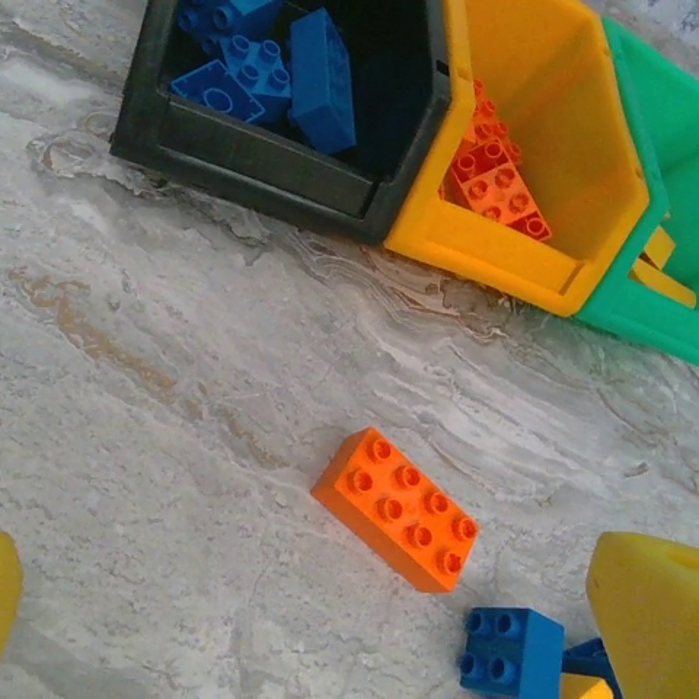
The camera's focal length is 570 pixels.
Prompt: If a perception system reported the blue brick at x=513, y=654's side relative to the gripper in the camera view with left and right swapped by a bug, which side would it report, left or right?
Response: left

Prompt: If the photo were mistakenly rotated 180 degrees and then flipped top-to-bottom, which side of centre would the orange-yellow container at x=542, y=58 be on, left or right?
Response: left

Prompt: Once the image is turned upside down by a half-turn rotation, is the blue brick at x=513, y=654 on the right or left of the orange-red lego at x=370, y=487?
Response: left

